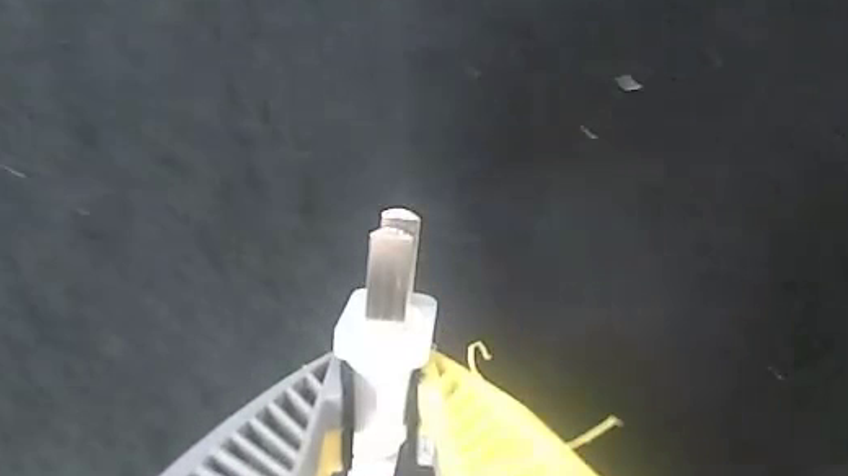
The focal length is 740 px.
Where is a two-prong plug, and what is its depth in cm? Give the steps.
Position in the image: (387, 333)
Edge pixels: (334, 355), (411, 376)
Size in pixels = sqrt((411 - 334)**2 + (376 - 355)**2) = 80 px
Actual size ~ 1.3 cm
Depth = focal length * actual size / size in pixels = 740 * 1.3 / 80 = 12.0 cm
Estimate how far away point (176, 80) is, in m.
0.152
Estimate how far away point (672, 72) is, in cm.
15.4
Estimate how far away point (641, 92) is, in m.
0.155
